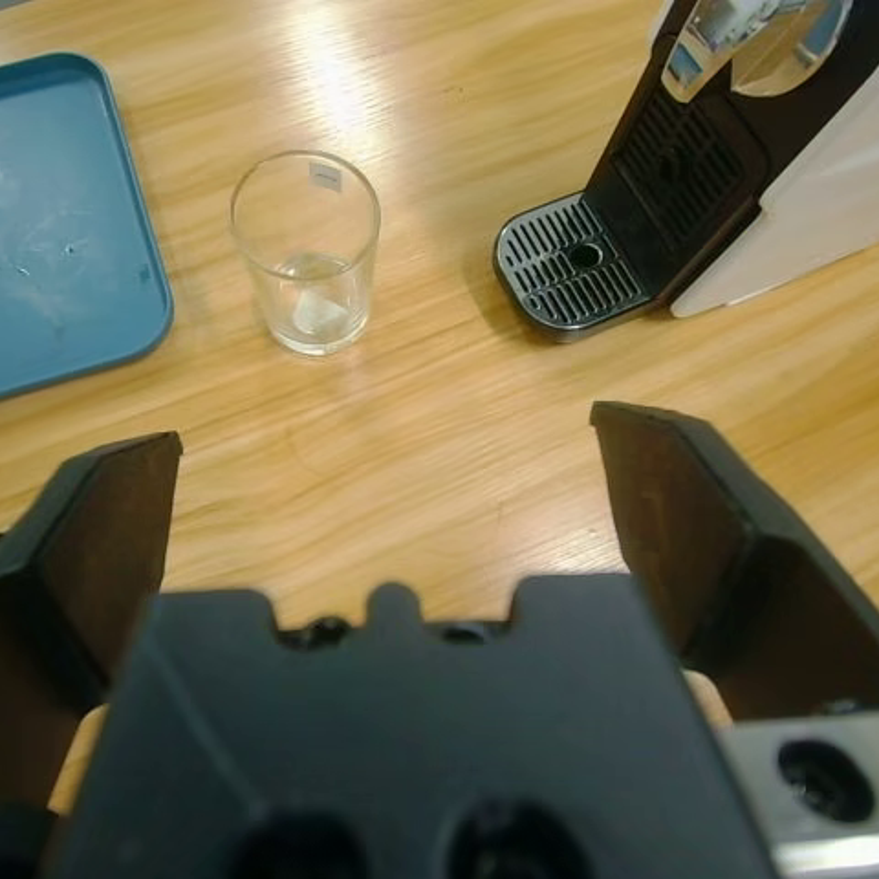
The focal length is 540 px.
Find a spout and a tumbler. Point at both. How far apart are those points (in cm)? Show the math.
Spout: pixel (735, 39), depth ≈ 19.5 cm
Tumbler: pixel (306, 251), depth ≈ 34.6 cm
Offset across the image ≈ 17.8 cm
Depth offset = 34.6 − 19.5 = 15.1 cm
Distance = √(offset across the image² + depth offset²) = √(17.8² + 15.1²) = 23.3 cm
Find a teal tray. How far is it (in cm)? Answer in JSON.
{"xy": [0, 229], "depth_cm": 33.9}
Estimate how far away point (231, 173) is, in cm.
36.0
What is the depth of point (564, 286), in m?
0.324
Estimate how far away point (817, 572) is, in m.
0.068
